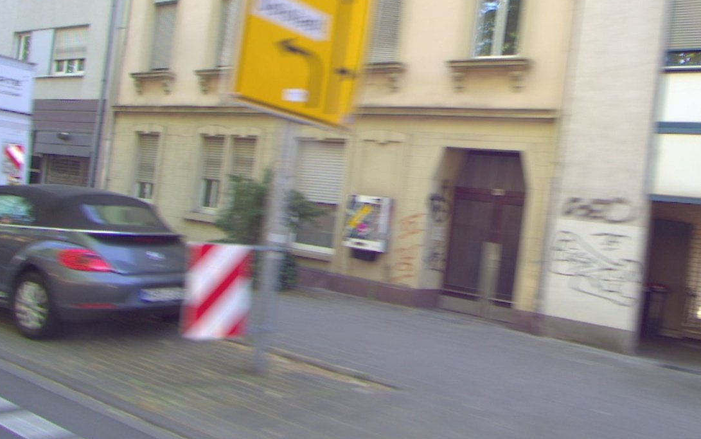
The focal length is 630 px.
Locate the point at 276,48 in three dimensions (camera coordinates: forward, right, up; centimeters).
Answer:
(574, -61, 143)

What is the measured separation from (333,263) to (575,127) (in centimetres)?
562

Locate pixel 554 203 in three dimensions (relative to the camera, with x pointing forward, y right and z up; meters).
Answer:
(10.11, 3.36, 0.26)

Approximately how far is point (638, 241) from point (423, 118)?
469 centimetres

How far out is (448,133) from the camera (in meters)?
11.7

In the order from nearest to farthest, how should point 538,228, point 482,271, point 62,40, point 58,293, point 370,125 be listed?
point 58,293
point 538,228
point 482,271
point 370,125
point 62,40

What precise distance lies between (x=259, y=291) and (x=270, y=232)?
51.3 inches

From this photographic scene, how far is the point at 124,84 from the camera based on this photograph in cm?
1876

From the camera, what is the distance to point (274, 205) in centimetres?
1255

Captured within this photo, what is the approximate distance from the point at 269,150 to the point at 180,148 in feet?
10.5

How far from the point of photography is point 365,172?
42.4 feet

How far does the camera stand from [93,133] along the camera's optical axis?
19372 millimetres

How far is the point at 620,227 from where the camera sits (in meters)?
9.43

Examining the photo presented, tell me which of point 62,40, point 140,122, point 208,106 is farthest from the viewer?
point 62,40

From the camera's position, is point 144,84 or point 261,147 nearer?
point 261,147

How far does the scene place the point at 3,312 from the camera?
8.10 meters

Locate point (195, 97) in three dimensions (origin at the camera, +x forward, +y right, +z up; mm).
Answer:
(16664, -3738, 2890)

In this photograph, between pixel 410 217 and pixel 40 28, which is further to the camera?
pixel 40 28

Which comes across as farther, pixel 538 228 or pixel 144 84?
pixel 144 84

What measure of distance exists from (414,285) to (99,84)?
1211 cm

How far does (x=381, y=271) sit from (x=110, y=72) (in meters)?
10.9

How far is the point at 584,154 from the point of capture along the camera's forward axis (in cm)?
990

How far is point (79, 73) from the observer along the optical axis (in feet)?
66.9
